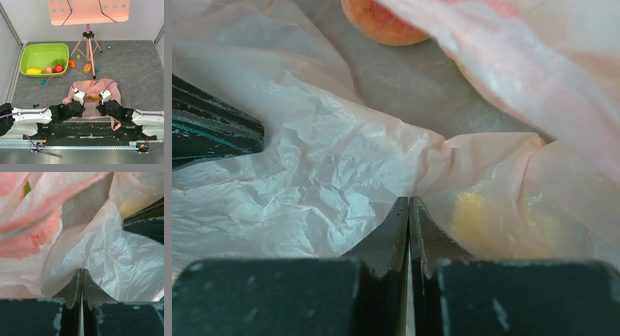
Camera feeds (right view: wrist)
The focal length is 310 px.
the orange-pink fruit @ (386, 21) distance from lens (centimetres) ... 17.4
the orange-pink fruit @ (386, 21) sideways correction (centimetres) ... left: 1.4
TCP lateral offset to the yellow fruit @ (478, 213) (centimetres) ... right: 3.3
